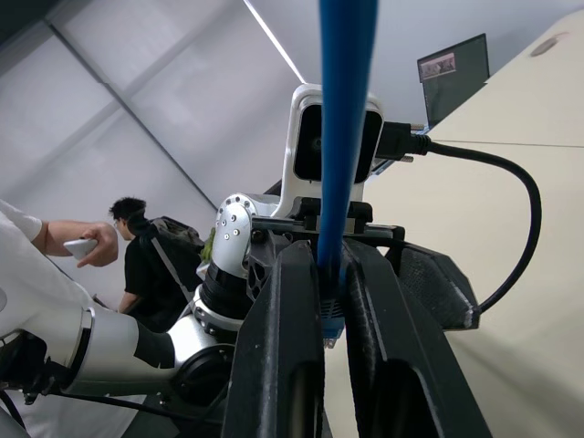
distance point (289, 147) and point (263, 240)
(Unit: centimeters) Roughly is fine. Answer in JSON. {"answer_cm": 5}
Estimate how far from the lens point (263, 240) is. (Unit: centimeters) Roughly is fine. Answer in JSON. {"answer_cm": 18}
Does point (289, 147) sit beyond the 8cm mark from the camera? Answer in JSON. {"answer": true}
which one is more distant point (537, 379) or point (453, 269)
Answer in JSON. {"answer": "point (537, 379)"}
Please report the distance between the lens and point (46, 295). (Unit: centimeters) Roughly is fine. Answer in JSON. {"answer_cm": 27}
How far does the camera sit from point (198, 357) (centimeters)? Roughly is fine. Answer in JSON. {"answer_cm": 30}
